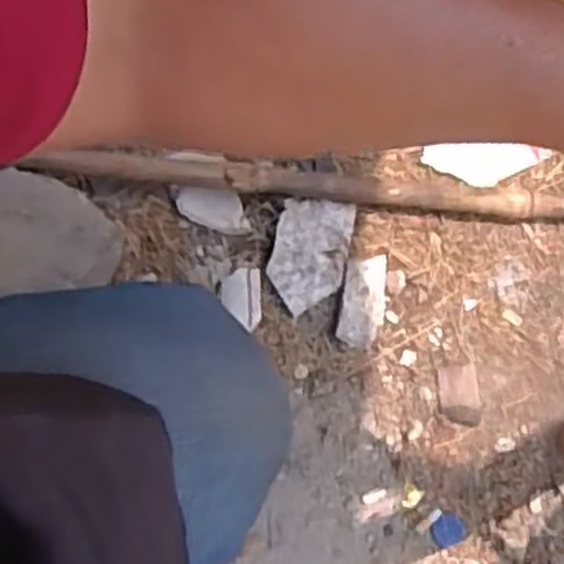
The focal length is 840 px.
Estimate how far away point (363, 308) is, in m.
0.893
